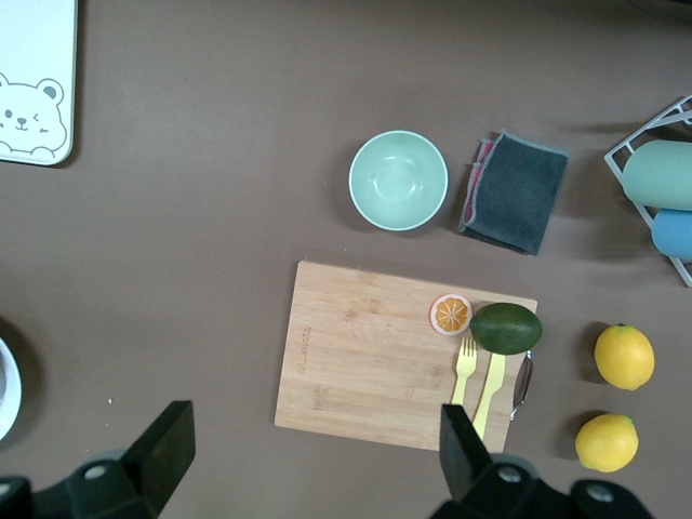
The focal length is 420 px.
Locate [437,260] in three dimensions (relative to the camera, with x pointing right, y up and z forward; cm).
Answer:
(12.1, 0.2, 57.4)

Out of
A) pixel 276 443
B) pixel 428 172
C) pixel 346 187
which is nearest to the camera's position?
pixel 428 172

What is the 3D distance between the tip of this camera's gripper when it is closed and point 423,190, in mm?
417

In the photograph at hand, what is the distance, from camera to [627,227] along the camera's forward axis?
1.864 ft

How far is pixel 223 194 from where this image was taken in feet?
1.852

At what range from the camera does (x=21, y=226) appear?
0.570 metres

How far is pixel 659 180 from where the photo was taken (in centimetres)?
46.9

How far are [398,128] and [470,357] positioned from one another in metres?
0.323

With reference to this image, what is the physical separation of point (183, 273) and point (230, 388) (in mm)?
178

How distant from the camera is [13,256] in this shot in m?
0.575

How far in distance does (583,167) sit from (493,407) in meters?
0.351

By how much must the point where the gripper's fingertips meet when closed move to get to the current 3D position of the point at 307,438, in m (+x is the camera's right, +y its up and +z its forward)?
(-0.049, -0.198, 0.442)

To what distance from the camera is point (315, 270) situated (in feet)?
1.848

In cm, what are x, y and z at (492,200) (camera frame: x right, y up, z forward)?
(18.6, 7.8, 54.0)

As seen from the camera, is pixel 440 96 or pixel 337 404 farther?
pixel 337 404

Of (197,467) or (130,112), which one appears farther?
(197,467)

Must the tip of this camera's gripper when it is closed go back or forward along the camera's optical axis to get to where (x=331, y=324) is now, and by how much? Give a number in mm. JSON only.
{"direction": "forward", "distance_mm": 407}

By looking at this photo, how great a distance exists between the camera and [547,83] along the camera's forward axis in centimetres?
54.6

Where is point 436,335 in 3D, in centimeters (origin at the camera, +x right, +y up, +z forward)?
(12.0, -10.2, 57.1)

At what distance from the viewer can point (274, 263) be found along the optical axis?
575mm

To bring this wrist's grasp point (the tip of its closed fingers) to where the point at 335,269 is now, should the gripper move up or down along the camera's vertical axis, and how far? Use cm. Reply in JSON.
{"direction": "up", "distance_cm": 4.8}

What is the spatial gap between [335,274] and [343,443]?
0.827ft

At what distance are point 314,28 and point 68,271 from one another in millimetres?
470

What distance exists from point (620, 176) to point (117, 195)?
0.675 meters

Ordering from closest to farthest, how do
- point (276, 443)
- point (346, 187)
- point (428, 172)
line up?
point (428, 172) → point (346, 187) → point (276, 443)

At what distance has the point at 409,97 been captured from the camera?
0.548 meters

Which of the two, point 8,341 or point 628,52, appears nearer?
point 628,52
